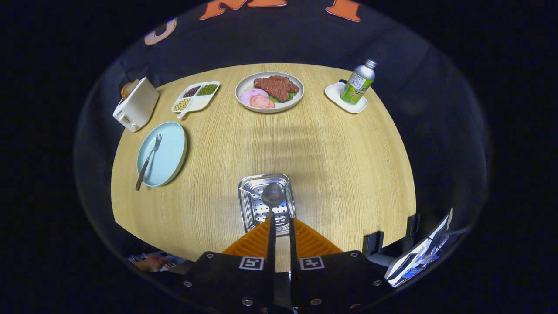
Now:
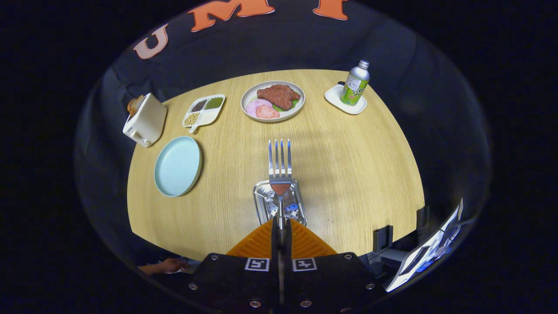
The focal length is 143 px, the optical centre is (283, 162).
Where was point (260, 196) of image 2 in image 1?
[246, 193]
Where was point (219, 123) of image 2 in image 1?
[210, 110]
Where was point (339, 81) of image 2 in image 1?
[340, 79]
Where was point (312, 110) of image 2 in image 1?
[310, 105]
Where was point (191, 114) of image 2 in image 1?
[182, 99]
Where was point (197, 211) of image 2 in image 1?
[177, 204]
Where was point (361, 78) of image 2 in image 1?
[366, 77]
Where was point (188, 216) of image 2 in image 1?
[168, 208]
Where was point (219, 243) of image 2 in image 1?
[200, 240]
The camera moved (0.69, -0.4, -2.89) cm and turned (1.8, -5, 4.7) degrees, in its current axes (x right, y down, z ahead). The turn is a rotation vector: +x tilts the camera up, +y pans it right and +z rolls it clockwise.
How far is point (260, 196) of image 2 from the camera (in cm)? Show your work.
In image 1: (246, 193)
Lens distortion: too large to triangulate
Estimated depth ≈ 29.3 cm
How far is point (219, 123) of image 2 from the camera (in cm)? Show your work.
In image 1: (210, 110)
Lens distortion: too large to triangulate
Estimated depth ≈ 41.4 cm
